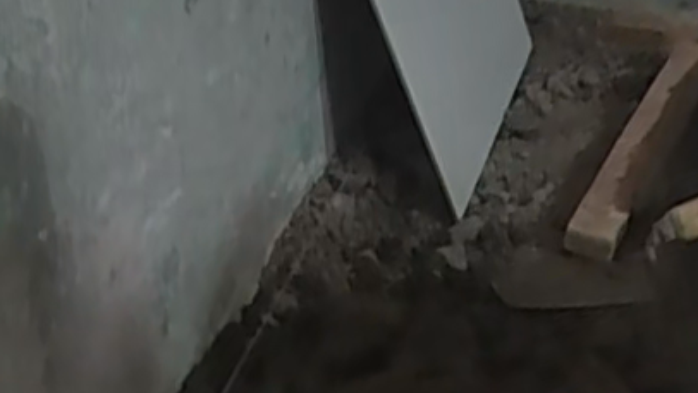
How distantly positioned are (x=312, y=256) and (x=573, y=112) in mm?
389

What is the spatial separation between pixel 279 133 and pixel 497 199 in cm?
26.3

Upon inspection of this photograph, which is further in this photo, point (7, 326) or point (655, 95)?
point (655, 95)

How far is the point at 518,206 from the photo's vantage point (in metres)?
1.002

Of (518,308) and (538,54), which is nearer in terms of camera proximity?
(518,308)

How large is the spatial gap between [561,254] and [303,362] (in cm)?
32.2

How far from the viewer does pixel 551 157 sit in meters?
1.074

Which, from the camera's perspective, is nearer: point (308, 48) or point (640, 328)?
point (640, 328)

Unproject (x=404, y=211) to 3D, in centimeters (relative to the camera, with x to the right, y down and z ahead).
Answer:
(5.5, 1.5, 99.7)

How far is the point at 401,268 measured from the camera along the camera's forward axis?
914 millimetres

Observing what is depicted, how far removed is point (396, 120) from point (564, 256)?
25.0cm

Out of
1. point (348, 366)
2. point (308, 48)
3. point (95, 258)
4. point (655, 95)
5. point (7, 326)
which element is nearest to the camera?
point (7, 326)

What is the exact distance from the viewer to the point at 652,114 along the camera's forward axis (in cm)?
107.6

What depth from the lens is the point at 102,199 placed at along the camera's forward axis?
1.983ft

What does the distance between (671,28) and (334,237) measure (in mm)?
618

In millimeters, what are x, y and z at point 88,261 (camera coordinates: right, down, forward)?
(-155, 39, 604)

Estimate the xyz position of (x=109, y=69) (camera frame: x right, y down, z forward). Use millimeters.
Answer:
(-140, -74, 593)

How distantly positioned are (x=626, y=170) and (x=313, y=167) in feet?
1.009

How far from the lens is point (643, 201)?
94.9cm

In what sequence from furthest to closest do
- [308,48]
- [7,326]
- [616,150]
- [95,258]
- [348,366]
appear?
1. [616,150]
2. [308,48]
3. [348,366]
4. [95,258]
5. [7,326]

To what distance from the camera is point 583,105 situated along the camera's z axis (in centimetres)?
116.3

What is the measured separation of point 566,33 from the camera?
1.302m

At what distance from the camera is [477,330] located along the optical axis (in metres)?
0.736
